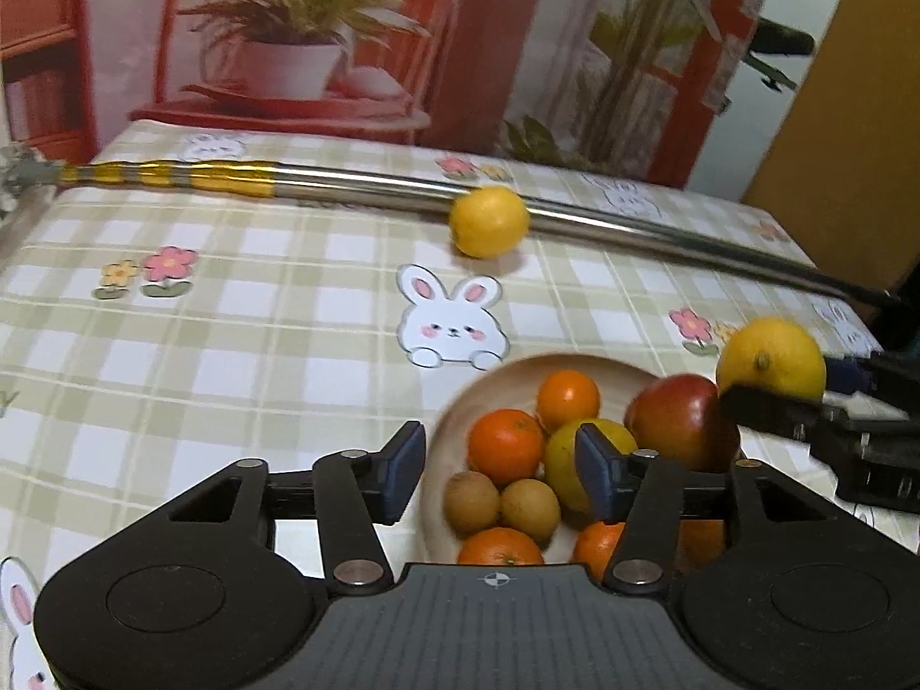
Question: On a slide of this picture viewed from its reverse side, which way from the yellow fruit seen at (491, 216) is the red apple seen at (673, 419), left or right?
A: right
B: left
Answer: B: left

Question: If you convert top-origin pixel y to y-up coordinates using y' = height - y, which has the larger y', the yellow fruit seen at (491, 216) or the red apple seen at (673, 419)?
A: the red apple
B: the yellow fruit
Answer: B: the yellow fruit

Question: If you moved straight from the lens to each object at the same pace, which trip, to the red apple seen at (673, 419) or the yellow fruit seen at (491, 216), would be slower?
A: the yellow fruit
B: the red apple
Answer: A: the yellow fruit

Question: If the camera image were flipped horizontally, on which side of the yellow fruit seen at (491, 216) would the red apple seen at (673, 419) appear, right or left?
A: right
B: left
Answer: B: left

